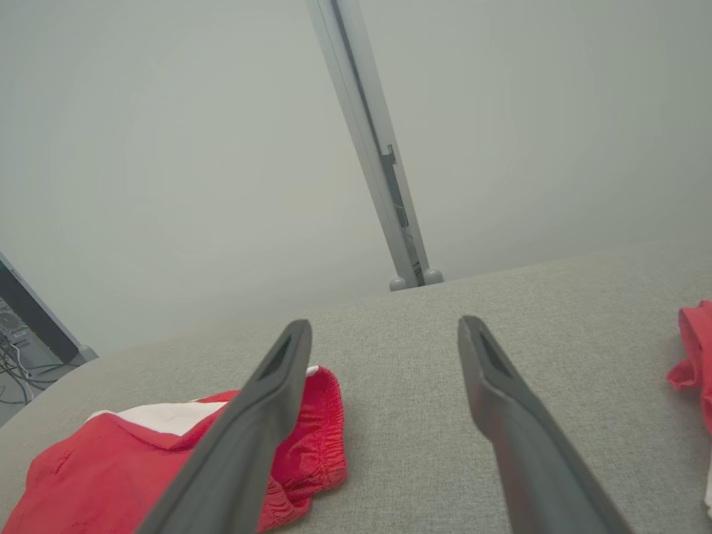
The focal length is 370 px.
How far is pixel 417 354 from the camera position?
333 millimetres

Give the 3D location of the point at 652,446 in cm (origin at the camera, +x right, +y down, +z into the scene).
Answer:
(16.6, 10.0, 18.3)

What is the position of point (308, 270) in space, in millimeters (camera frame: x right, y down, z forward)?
(-104, 8, 813)

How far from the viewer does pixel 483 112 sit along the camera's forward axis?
0.62 meters

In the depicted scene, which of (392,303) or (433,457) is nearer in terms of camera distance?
(433,457)

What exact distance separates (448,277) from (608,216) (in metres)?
0.31

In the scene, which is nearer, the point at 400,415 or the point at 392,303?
the point at 400,415

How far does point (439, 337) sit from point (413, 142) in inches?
17.22

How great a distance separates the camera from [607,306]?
0.29 meters

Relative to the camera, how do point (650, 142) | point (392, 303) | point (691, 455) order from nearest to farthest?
point (691, 455) < point (392, 303) < point (650, 142)

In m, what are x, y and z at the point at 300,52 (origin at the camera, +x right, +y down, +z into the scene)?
(-0.093, -0.366, 0.657)

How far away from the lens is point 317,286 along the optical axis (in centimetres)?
82.5

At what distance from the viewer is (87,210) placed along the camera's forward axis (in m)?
0.88

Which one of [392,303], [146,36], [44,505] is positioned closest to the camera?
[44,505]

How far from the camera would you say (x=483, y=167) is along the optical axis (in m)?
0.65

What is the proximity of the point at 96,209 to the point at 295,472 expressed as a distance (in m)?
0.89

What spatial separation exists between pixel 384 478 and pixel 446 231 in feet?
1.80

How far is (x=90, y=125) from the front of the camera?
79.3 cm

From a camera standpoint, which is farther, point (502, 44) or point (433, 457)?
point (502, 44)

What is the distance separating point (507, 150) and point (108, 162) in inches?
31.84

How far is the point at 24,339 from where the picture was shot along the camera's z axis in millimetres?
1361

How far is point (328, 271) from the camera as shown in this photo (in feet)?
2.63

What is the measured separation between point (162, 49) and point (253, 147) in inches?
8.91
